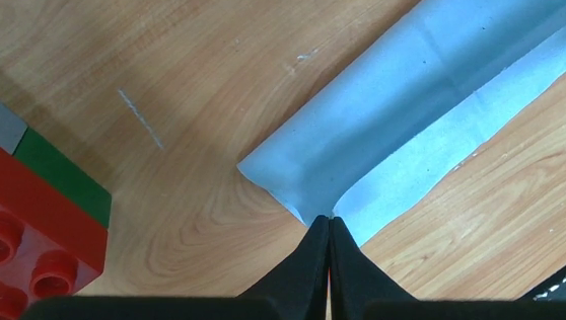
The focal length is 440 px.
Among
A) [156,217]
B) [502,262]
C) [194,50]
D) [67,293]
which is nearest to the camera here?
[67,293]

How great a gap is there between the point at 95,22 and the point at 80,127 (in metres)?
0.031

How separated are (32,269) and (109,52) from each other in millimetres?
61

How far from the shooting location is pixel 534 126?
0.183 m

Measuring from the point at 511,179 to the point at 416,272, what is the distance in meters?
0.064

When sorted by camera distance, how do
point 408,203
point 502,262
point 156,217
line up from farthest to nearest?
point 502,262
point 408,203
point 156,217

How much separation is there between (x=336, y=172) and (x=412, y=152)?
31 mm

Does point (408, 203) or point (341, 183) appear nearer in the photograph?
point (341, 183)

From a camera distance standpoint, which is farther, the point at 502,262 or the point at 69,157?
the point at 502,262

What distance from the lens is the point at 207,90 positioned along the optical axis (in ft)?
0.462

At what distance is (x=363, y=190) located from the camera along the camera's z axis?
0.541 feet

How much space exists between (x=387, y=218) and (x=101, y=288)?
0.114 m

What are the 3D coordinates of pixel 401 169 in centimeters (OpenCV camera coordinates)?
(4.6, 0.4, 16.7)

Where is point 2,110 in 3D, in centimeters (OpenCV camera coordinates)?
(-7.5, -1.3, 12.6)

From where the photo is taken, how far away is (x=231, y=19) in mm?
132

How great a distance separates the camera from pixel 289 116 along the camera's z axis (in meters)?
0.152

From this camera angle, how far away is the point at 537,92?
0.565ft

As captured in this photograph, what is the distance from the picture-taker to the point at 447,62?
0.145 meters

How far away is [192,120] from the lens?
144mm

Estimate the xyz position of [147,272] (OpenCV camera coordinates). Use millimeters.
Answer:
(-50, 42, 167)

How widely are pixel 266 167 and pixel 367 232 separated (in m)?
0.057

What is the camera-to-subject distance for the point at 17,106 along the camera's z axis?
0.425ft

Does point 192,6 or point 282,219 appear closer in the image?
point 192,6
